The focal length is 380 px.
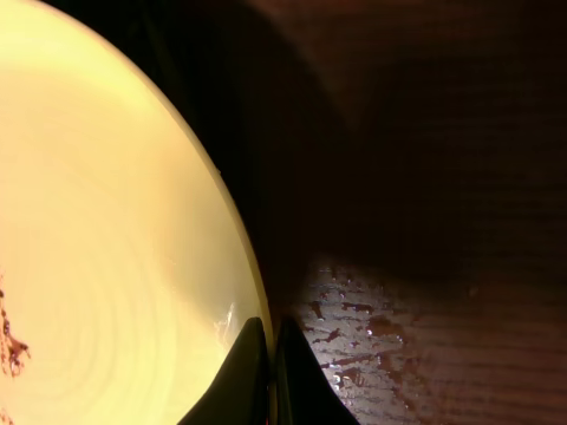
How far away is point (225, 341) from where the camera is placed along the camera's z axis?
10.3cm

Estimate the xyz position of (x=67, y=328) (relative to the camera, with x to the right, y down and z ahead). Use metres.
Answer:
(-0.067, 0.036, 0.116)

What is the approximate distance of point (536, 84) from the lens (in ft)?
0.302

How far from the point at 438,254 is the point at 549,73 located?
0.050m

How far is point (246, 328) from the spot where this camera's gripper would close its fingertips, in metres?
0.013

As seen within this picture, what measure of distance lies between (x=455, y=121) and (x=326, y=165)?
34mm

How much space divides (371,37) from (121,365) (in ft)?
0.382

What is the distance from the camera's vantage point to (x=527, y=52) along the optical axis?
9.1cm

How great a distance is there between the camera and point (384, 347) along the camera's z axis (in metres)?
0.109

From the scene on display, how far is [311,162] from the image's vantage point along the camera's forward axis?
0.348 feet

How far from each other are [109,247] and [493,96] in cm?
10.9

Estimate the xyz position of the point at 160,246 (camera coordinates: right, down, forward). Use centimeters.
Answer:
(-3.4, 0.9, 10.4)

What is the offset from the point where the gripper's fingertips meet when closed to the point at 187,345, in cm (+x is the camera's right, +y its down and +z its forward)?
(-2.3, 0.3, 1.2)

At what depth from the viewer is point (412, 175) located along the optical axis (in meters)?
0.101

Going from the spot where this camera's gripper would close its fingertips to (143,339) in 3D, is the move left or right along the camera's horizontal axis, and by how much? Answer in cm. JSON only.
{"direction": "left", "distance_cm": 3.6}

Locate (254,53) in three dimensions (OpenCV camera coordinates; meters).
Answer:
(-0.008, -0.044, 0.106)

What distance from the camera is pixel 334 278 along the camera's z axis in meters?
0.110

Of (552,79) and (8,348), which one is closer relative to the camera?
(552,79)

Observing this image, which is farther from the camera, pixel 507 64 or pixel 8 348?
pixel 8 348

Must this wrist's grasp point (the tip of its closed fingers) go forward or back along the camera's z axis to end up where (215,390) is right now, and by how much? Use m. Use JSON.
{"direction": "back", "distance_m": 0.034}

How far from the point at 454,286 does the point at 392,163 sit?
0.036 metres

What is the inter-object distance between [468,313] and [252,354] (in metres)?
0.062

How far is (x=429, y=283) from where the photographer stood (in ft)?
0.341

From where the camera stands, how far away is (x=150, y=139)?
0.100 metres
